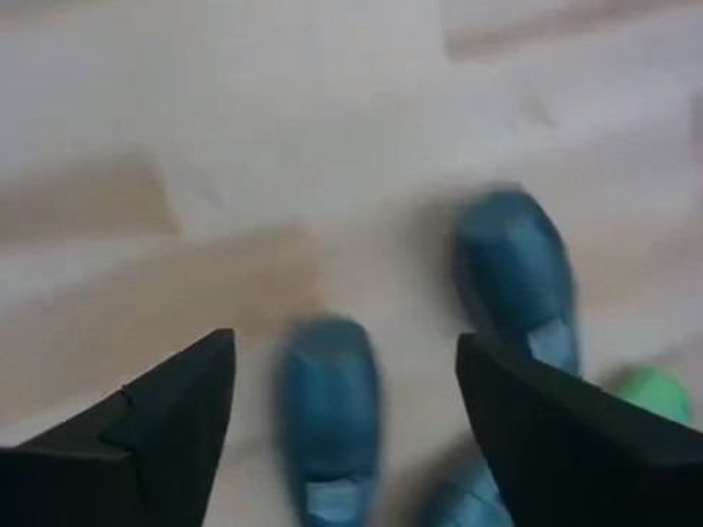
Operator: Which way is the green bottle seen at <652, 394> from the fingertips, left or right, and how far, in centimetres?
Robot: 18 centimetres right
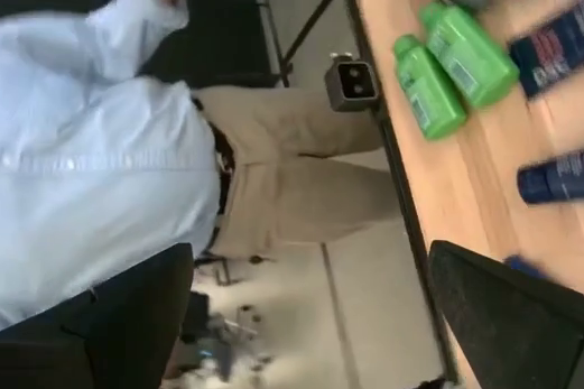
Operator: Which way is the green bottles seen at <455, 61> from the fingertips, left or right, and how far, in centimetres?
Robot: 12 centimetres right
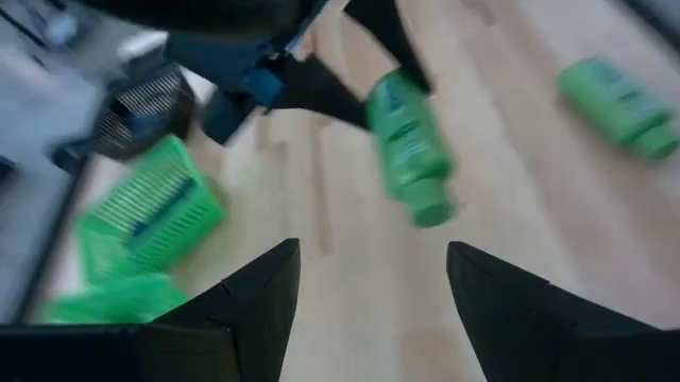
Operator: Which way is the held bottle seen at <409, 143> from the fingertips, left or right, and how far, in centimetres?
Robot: 2 centimetres right
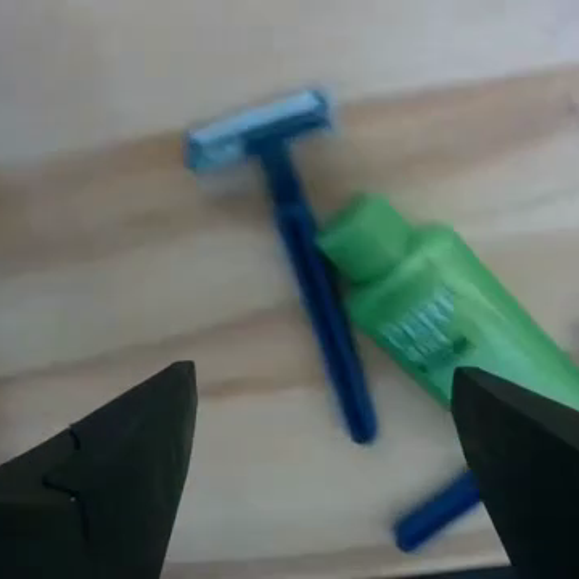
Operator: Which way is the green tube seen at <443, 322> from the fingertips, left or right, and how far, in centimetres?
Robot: 4 centimetres right
